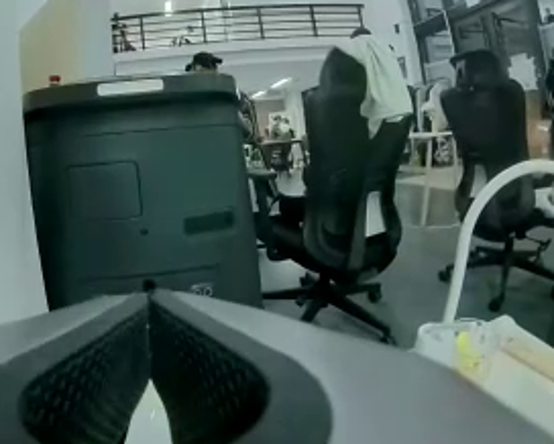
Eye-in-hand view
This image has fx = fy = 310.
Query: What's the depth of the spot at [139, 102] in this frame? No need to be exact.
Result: roughly 53 centimeters
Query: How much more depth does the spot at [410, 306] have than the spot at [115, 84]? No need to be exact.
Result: roughly 118 centimeters
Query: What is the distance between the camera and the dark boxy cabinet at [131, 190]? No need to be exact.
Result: roughly 58 centimeters
